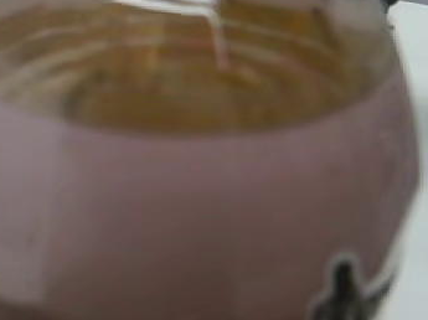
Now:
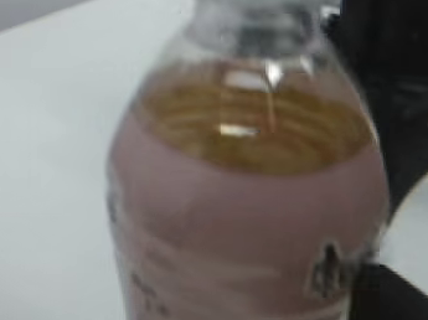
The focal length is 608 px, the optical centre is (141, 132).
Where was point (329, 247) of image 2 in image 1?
[341, 270]
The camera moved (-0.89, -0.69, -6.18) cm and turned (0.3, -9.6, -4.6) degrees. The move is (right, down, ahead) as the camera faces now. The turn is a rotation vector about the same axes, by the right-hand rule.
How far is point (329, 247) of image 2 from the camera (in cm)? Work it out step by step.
Match in image 1: (341, 270)
Lens distortion: small
Corrected for the turn = (341, 270) rotated by (-0.3, 9.6, 4.6) degrees = (449, 304)
Shift in x = 449 - 329 = 120 px
Pixels from centre = 449 - 141 = 308 px
Depth = (focal length * move right - pixels from centre * move ahead) / shift = (608 * (-0.89) - 308 * (-6.18)) / 120 = (-541.12 - (-1903.44)) / 120 = 1362.32 / 120 = 11.4 cm
